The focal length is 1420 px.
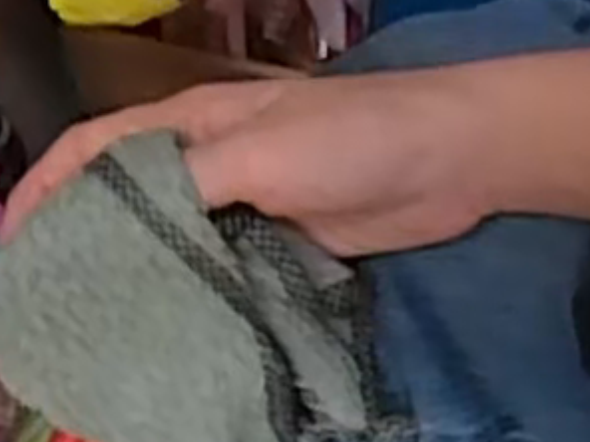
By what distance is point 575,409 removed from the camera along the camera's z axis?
45.2 cm

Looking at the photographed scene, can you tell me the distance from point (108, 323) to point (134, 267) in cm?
2.0

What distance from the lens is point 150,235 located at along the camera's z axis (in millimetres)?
392

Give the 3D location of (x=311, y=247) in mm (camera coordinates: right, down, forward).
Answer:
(5, 8, 432)

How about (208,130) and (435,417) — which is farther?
(435,417)

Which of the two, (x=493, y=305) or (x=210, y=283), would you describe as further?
(x=493, y=305)

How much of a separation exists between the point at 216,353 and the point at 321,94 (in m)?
0.081

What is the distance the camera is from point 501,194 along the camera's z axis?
0.407 metres

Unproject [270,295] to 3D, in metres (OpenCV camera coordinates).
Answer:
(-0.007, 0.022, 0.413)

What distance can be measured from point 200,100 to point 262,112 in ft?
0.085

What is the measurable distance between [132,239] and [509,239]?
11.5 centimetres

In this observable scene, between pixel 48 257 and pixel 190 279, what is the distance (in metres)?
0.042

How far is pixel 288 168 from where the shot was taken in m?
0.386

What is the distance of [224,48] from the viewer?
0.630 m

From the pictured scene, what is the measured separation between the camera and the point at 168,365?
16.22 inches

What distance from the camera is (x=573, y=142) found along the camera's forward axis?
1.285ft

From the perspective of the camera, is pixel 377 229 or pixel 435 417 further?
pixel 435 417

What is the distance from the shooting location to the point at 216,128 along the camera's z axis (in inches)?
15.86

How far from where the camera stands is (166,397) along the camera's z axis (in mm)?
418

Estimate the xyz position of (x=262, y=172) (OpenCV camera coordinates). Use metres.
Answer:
(-0.009, -0.013, 0.386)

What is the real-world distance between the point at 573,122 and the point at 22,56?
29.9 centimetres
